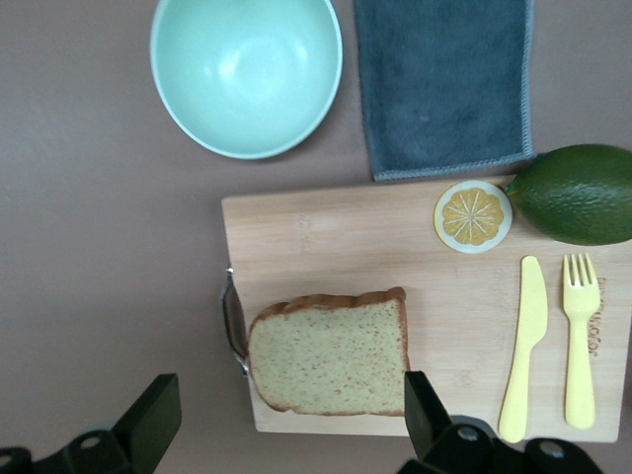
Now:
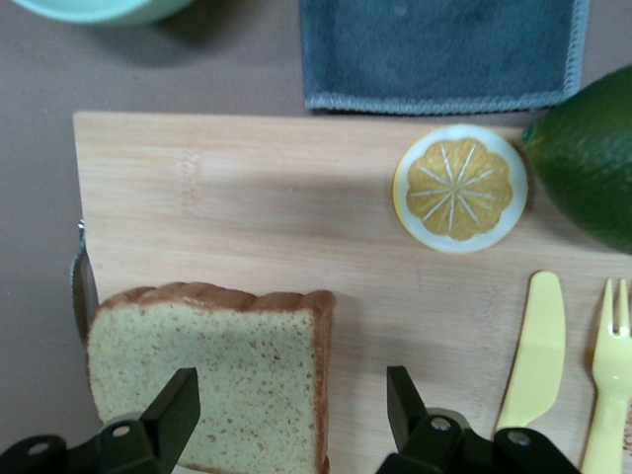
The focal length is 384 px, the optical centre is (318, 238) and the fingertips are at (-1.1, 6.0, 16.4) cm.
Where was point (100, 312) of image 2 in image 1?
[256, 323]
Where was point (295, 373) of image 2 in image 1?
[389, 339]
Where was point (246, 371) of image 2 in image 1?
[358, 344]
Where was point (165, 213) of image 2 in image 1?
[289, 254]
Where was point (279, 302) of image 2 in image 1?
[374, 298]
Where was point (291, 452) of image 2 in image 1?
[391, 391]
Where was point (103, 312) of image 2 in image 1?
[258, 323]
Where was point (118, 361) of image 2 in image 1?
[271, 353]
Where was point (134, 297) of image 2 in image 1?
[279, 310]
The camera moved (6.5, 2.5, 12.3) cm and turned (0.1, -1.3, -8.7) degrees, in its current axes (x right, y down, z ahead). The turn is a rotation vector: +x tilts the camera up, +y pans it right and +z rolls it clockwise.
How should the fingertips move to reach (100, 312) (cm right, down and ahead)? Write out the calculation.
Match in image 1: (256, 323)
Lens distortion: small
Without the rotation = (256, 323) rotated by (-0.1, 1.3, 8.7) degrees = (253, 314)
Shift in x = 253 − 100 = 153 px
Pixels from centre = 253 − 318 = -65 px
Depth = (focal length × move right − pixels from centre × move ahead) / shift = (384 × 6.5 − (-65) × 12.3) / 153 = (2496 − (-799.5)) / 153 = 3295.5 / 153 = 21.5 cm
Right of the camera = (x − centre x) × depth / focal length = (100 − 318) × 21.5 / 384 = -12.2 cm
Down from the camera = (y − centre y) × depth / focal length = (312 − 238) × 21.5 / 384 = 4.1 cm
From the fingertips = (right, down, depth) − fingertips = (-12.2, 4.1, 21.5) − (-1.1, 6.0, 16.4) = (-11.1, -1.9, 5.1) cm
Between the fingers? no
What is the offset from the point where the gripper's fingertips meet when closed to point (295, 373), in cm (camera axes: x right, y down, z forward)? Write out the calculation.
Match in image 1: (389, 339)
Lens distortion: small
Without the rotation = (389, 339) rotated by (-0.1, 1.3, 8.7) degrees = (382, 350)
Shift in x = 382 − 295 = 87 px
Pixels from centre = 382 − 318 = 64 px
Depth = (focal length × move right − pixels from centre × move ahead) / shift = (384 × 6.5 − 64 × 12.3) / 87 = (2496 − 787.2) / 87 = 1708.8 / 87 = 19.6 cm
Right of the camera = (x − centre x) × depth / focal length = (295 − 318) × 19.6 / 384 = -1.2 cm
Down from the camera = (y − centre y) × depth / focal length = (373 − 238) × 19.6 / 384 = 6.9 cm
From the fingertips = (right, down, depth) − fingertips = (-1.2, 6.9, 19.6) − (-1.1, 6.0, 16.4) = (-0.1, 0.9, 3.2) cm
Between the fingers? no
